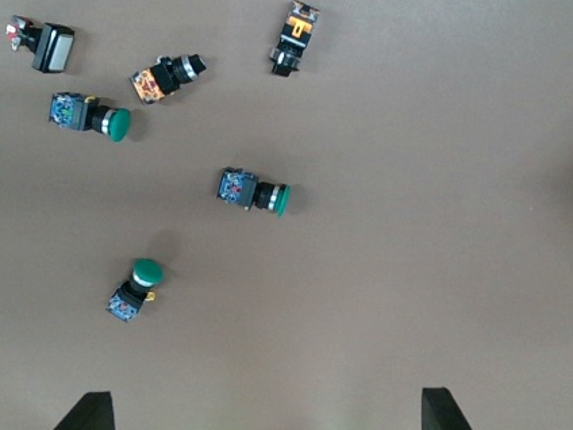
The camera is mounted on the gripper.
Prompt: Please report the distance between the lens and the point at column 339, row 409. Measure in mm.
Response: 719

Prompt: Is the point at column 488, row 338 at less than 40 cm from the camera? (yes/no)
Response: no

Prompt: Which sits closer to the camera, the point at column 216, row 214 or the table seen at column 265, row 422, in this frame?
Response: point at column 216, row 214

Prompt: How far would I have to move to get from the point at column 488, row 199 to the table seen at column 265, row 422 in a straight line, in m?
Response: 0.426

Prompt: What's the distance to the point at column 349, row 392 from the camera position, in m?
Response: 0.710

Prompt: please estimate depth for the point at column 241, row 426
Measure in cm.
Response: 73.6

